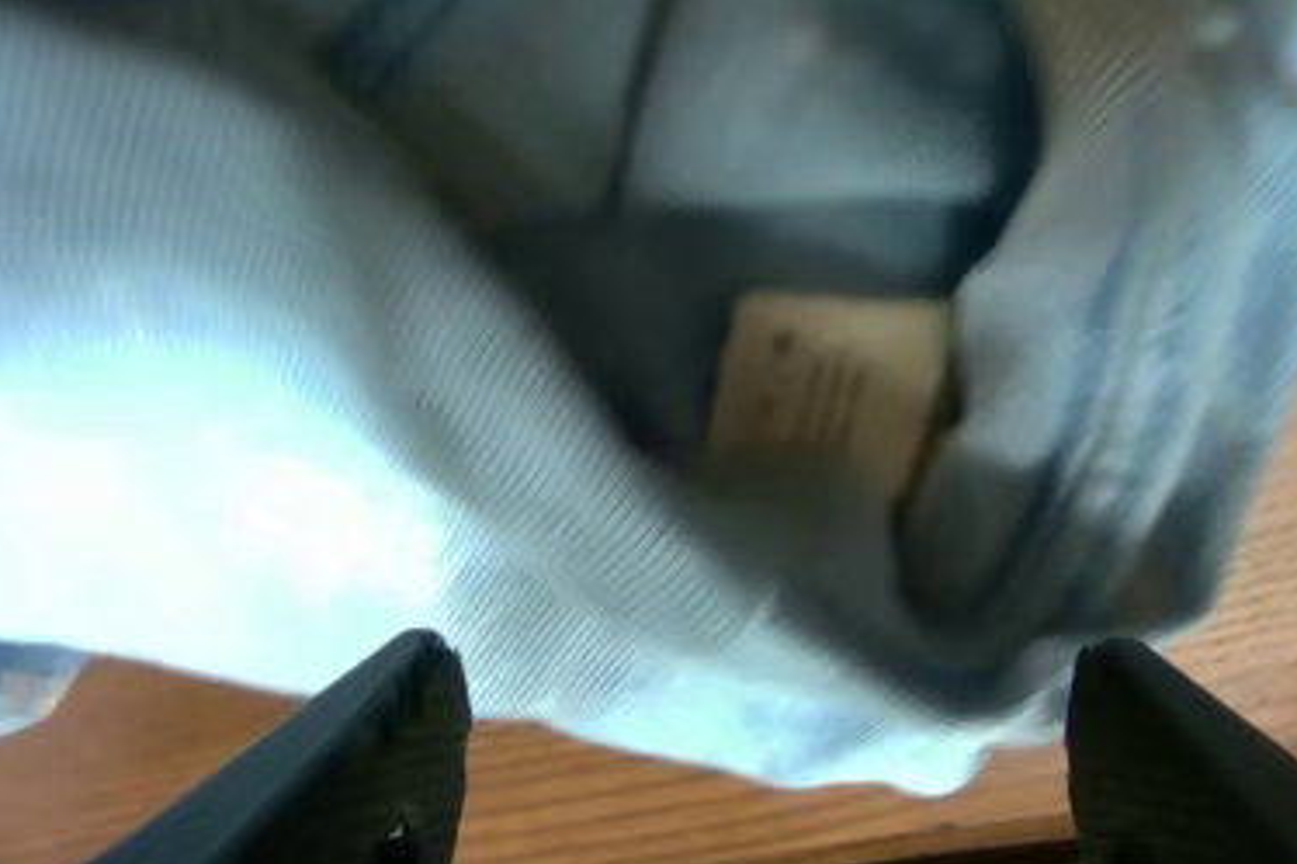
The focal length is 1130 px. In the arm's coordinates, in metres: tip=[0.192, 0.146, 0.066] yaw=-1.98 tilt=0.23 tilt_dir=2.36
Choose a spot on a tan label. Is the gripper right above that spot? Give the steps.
Tan label: at (837, 359)
Going straight down, the gripper lands at: (809, 240)
Gap right in the picture ≈ 0.005 m
Gap up in the picture ≈ -0.016 m
Picture right, in the arm's axes = (cos(yaw), sin(yaw)) = (cos(-1.98), sin(-1.98)) = (-0.398, -0.917)
Picture up, in the arm's axes = (-sin(yaw), cos(yaw)) = (0.917, -0.398)
Move = gap right · picture right + gap up · picture up = 0.005 · (-0.398, -0.917) + (-0.016) · (0.917, -0.398) = (-0.017, 0.002) m
Goal = tip + move = (0.192, 0.146) + (-0.017, 0.002) = (0.175, 0.148) m
Length of the move = √((-0.017)² + 0.002²) = 0.017 m
Lined up (within 0.02 m)? 0.017 < 0.02, so yes
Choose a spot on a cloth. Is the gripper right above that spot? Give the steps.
Cloth: at (313, 29)
Going straight down, the gripper lands at: (809, 240)
Gap right in the picture ≈ -0.063 m
Gap up in the picture ≈ 0.026 m
Picture right, in the arm's axes = (cos(yaw), sin(yaw)) = (cos(-1.98), sin(-1.98)) = (-0.398, -0.917)
Picture up, in the arm's axes = (-sin(yaw), cos(yaw)) = (0.917, -0.398)
Move = gap right · picture right + gap up · picture up = -0.063 · (-0.398, -0.917) + 0.026 · (0.917, -0.398) = (0.049, 0.047) m
Goal = tip + move = (0.192, 0.146) + (0.049, 0.047) = (0.241, 0.193) m
Length of the move = √(0.049² + 0.047²) = 0.068 m
Lined up (within 0.02 m)? 0.068 ≥ 0.02, so no
